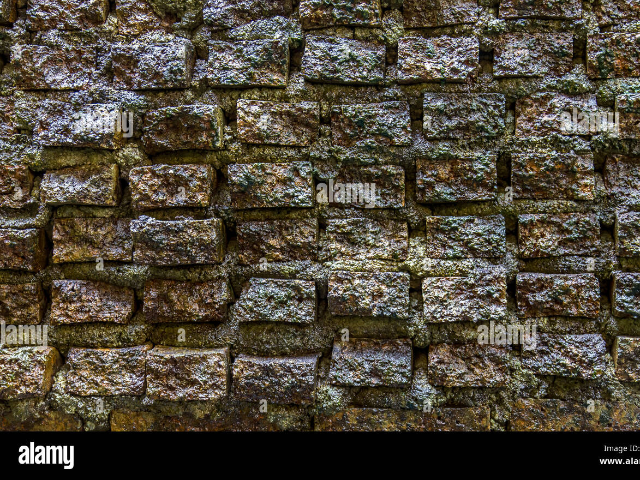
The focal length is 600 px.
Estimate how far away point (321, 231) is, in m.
0.76
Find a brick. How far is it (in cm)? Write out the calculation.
Pixel: (405, 420)
Opposite edges: (316, 420), (488, 419)
Span in pixels = √((488 − 316)² + (420 − 419)²) = 172 px
Actual span ≈ 21.2 cm
Depth = focal length × actual span / span in pixels = 600 × 21.2 / 172 = 74.0 cm
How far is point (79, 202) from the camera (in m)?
0.76
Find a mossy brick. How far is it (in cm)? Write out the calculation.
Pixel: (90, 302)
Opposite edges: (52, 301), (133, 304)
Span in pixels = √((133 − 52)² + (304 − 301)²) = 81 px
Actual span ≈ 10.4 cm
Depth = focal length × actual span / span in pixels = 600 × 10.4 / 81 = 77.0 cm
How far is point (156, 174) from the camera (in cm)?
75.4
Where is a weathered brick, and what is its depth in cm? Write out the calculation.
Pixel: (178, 241)
Opposite edges: (133, 241), (224, 242)
Span in pixels = √((224 − 133)² + (242 − 241)²) = 91 px
Actual span ≈ 11.2 cm
Depth = focal length × actual span / span in pixels = 600 × 11.2 / 91 = 73.8 cm
